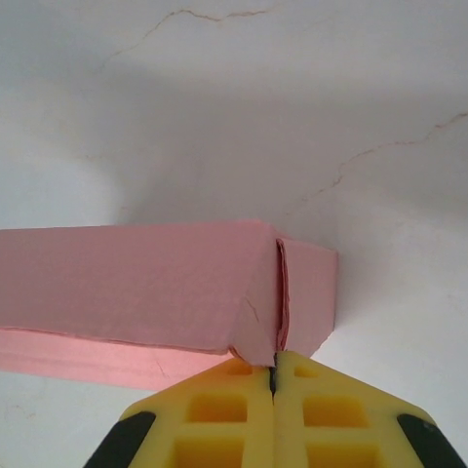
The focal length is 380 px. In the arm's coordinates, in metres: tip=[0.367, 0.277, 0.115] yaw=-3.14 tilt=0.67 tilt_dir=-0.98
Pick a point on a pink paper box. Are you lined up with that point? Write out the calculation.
Pink paper box: at (130, 306)
Spot straight below the gripper: (356, 318)
Gap right in the image ≈ -0.027 m
Gap up in the image ≈ 0.017 m
Image right, in the arm's axes = (cos(yaw), sin(yaw)) = (cos(-3.14), sin(-3.14)) = (-1.000, -0.002)
Image up, in the arm's axes = (-sin(yaw), cos(yaw)) = (0.002, -1.000)
Move = gap right × image right + gap up × image up = -0.027 × (-1.000, -0.002) + 0.017 × (0.002, -1.000) = (0.027, -0.017) m
Target = tip + move = (0.367, 0.277) + (0.027, -0.017) = (0.394, 0.260) m
Length of the move = √(0.027² + (-0.017)²) = 0.032 m
Lined up (within 0.02 m)? 0.032 ≥ 0.02, so no
